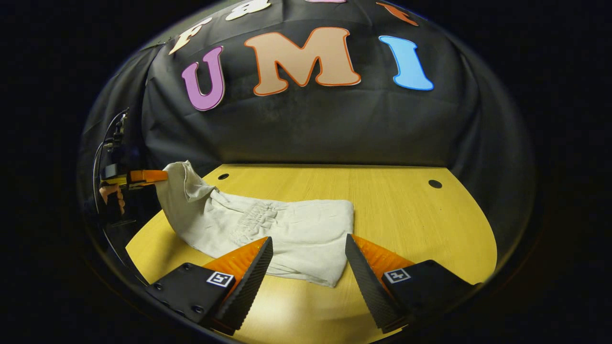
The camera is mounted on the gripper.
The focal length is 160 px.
Which has the lower depth value, pixel x=322, y=176 or the desk at x=406, y=210? Answer in JSON.
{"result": "desk at x=406, y=210"}
At what distance from the camera does pixel x=219, y=163 appear in cm? Answer in JSON.
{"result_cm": 73.9}
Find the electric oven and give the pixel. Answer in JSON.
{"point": null}
how far between pixel x=259, y=80 and the white trousers at x=267, y=229
[cm] Answer in JSON.
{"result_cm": 52.3}
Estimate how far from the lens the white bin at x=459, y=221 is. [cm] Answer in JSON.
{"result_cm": null}
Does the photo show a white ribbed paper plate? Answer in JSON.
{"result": false}
Can you tell if pixel x=410, y=266 is closer to the camera than pixel x=226, y=213? Answer in JSON.
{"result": true}
